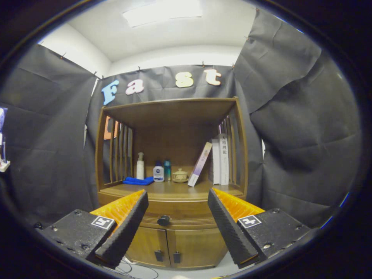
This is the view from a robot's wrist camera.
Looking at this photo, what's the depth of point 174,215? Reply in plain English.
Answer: From the lens, point 174,215 is about 33.5 centimetres away.
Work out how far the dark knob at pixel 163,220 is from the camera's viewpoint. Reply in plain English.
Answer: The distance from the camera to the dark knob at pixel 163,220 comes out to 31.0 centimetres.
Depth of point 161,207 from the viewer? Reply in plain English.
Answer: Point 161,207 appears at a camera distance of 34.1 centimetres.
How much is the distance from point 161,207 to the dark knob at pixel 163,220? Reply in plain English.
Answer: Point 161,207 and the dark knob at pixel 163,220 are 5.6 centimetres apart.
